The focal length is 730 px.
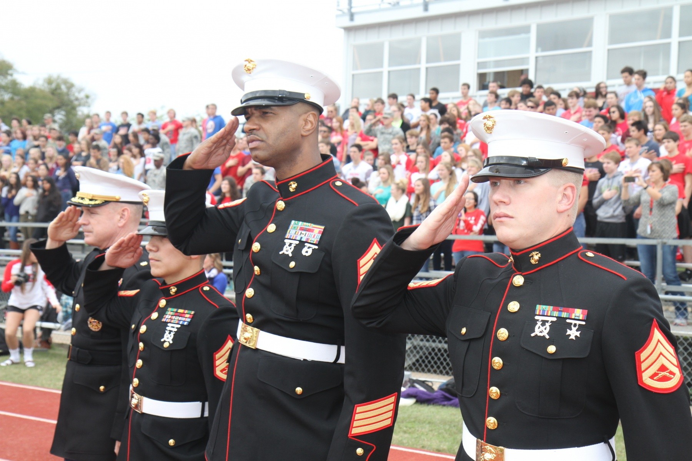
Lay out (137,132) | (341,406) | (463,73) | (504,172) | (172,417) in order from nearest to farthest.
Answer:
(504,172) < (341,406) < (172,417) < (137,132) < (463,73)

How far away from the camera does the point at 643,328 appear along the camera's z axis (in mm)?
1951

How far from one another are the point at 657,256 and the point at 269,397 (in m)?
5.32

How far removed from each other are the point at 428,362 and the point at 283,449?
5878mm

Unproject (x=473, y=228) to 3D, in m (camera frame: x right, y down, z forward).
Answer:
(1.47, -0.03, 8.47)

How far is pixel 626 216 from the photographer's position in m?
8.09

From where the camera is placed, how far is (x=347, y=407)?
2.48 meters

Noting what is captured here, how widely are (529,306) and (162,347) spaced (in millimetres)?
2062

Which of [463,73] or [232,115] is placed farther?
[463,73]

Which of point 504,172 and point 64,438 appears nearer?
point 504,172

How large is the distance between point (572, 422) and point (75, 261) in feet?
12.4

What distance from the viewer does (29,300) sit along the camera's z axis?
981 cm

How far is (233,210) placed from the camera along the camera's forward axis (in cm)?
324

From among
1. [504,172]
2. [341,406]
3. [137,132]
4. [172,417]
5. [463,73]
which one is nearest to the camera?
[504,172]

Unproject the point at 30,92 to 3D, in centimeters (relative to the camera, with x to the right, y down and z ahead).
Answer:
(-2048, -894, 4744)

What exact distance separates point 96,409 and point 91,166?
1071 centimetres

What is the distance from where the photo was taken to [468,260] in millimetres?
2412

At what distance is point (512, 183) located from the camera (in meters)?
2.14

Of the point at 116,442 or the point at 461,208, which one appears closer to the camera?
the point at 461,208

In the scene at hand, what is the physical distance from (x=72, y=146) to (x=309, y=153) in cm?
1445

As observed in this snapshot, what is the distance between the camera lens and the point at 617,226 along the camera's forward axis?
26.4 feet

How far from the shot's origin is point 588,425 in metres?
2.01

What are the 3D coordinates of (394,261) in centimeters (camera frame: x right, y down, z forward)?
(15, 10, 230)
